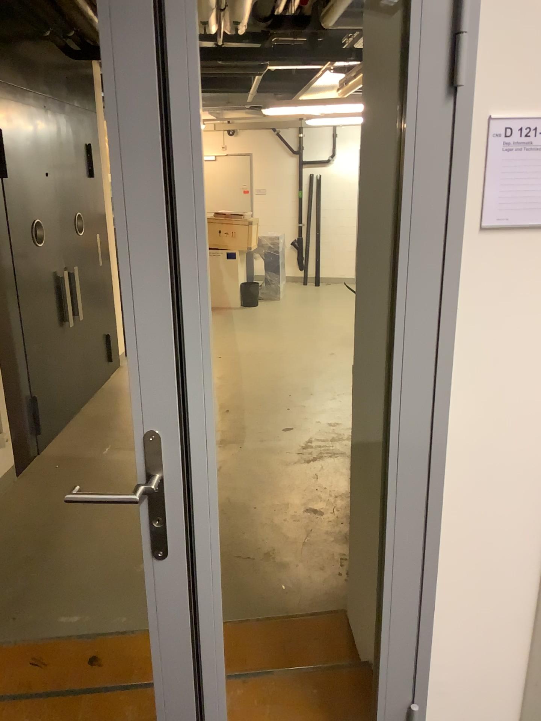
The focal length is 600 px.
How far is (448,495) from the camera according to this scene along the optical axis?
4.64ft

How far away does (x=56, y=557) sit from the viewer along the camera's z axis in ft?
10.3

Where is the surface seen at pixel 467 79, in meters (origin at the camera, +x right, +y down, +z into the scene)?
(0.38, -0.52, 1.15)

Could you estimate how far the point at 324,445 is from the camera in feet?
13.8

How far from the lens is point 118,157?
3.34ft

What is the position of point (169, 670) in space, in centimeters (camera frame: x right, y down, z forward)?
(-22, 71, 134)

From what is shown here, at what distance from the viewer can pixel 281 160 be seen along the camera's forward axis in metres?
3.26

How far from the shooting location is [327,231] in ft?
11.1

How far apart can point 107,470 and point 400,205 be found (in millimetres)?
3334

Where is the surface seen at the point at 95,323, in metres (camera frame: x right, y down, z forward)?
(-1.01, -0.17, 3.49)

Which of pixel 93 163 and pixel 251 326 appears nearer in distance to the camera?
pixel 93 163

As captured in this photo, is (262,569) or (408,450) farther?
(262,569)

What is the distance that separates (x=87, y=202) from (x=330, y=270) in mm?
1390

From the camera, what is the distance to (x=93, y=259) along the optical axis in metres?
3.35

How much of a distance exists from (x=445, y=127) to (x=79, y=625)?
2.48 metres

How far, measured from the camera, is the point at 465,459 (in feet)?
4.56

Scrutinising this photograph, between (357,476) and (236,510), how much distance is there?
66.0 inches

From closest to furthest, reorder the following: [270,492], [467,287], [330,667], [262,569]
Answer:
1. [467,287]
2. [330,667]
3. [262,569]
4. [270,492]

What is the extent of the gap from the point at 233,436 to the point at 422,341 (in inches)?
133

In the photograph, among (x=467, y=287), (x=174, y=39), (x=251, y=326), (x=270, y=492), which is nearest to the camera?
(x=174, y=39)

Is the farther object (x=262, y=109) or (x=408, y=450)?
(x=262, y=109)

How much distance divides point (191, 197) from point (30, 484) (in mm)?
3287

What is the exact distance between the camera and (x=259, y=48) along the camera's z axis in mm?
3045
